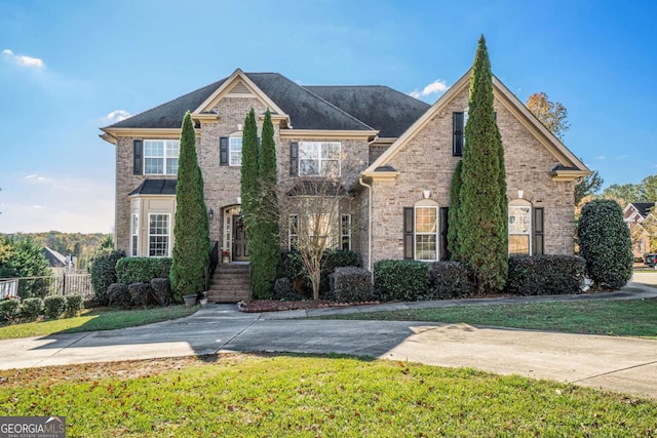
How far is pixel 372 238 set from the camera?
46.8 feet

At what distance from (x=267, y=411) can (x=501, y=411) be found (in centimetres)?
250

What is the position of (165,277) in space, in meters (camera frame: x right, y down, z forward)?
(-6.39, 2.30, 15.52)

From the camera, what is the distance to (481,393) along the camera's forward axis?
183 inches

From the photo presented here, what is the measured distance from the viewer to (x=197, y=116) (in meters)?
17.2

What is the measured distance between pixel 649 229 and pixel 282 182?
3130 cm

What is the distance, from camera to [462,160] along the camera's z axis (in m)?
13.9

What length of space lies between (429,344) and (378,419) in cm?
325

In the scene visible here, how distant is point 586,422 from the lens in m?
3.91

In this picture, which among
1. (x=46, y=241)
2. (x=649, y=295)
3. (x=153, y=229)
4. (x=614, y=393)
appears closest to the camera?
(x=614, y=393)

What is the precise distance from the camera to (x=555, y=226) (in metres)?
14.4

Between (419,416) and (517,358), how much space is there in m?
2.73

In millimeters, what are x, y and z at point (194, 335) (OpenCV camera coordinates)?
(-2917, 2548, 8609)

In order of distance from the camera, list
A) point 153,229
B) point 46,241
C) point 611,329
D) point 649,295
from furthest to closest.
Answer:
point 46,241 > point 153,229 > point 649,295 > point 611,329

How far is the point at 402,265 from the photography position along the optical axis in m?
13.2

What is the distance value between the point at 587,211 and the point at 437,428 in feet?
44.0

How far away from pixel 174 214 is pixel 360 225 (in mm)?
8107

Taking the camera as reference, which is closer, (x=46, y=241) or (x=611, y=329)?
(x=611, y=329)

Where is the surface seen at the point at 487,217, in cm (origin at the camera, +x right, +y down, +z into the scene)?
(528, -3, 1316)

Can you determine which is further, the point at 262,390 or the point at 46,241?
the point at 46,241

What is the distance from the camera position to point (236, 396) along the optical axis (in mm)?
4746

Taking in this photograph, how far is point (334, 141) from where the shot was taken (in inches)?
713

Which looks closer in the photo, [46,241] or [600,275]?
[600,275]
